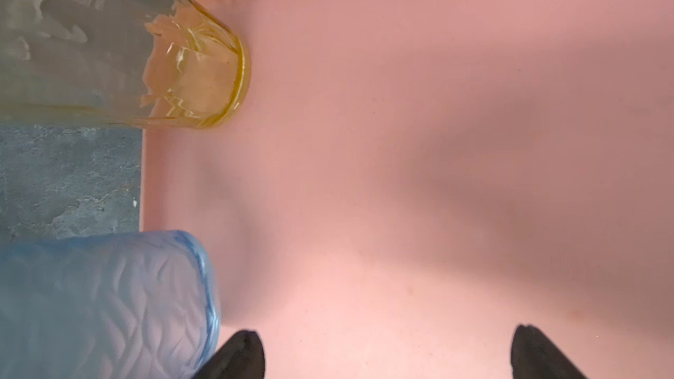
Distance the end effector must still advance to come level with the pink tray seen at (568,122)? Roughly is fine. Reply in plain English.
Answer: Approx. 7 cm.
how much to move the arm left or right and up or down so it lines up with the pink tray
Roughly is fine. Reply in plain English.
Answer: The move is 8 cm right and 3 cm up.
